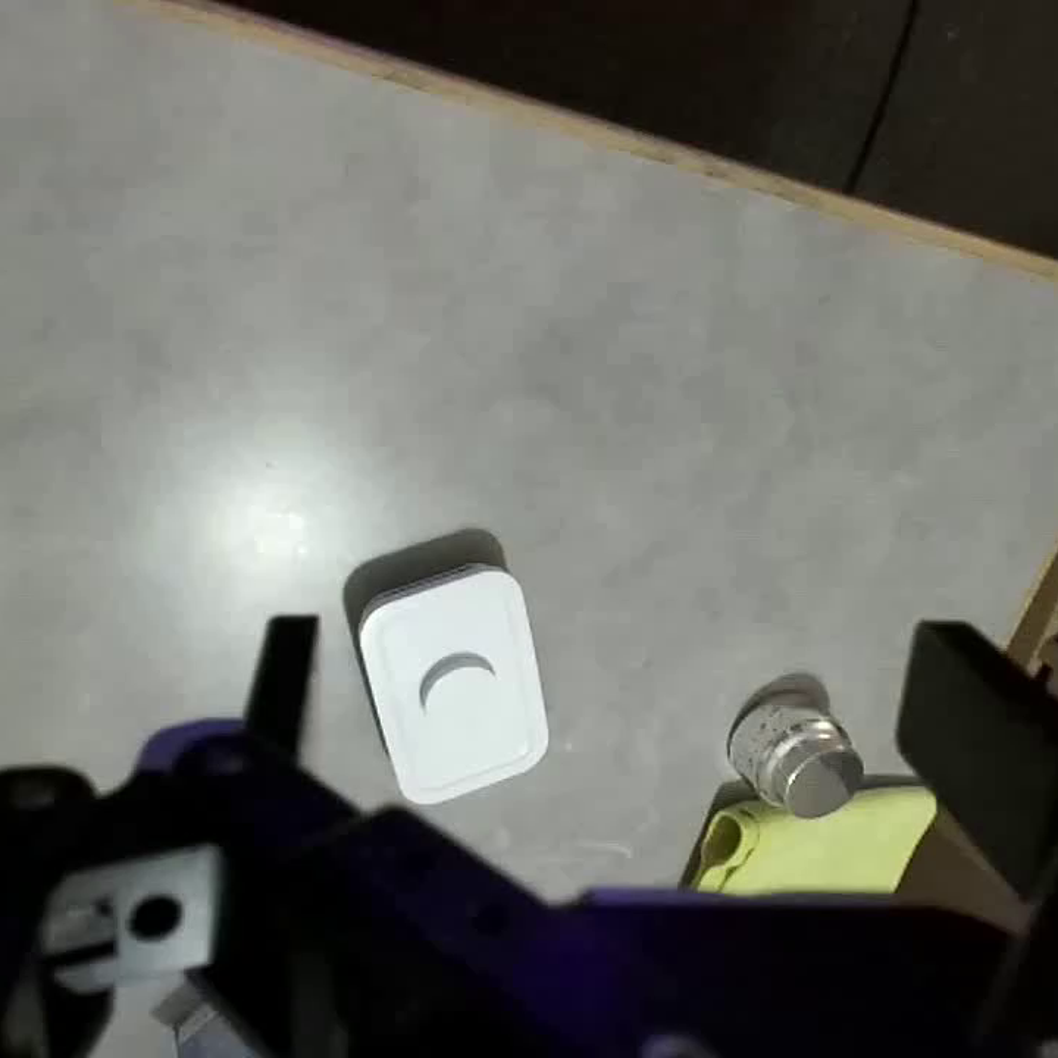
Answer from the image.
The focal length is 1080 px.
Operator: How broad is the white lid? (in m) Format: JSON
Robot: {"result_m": 0.105}
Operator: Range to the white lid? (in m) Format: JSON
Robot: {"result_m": 0.670}
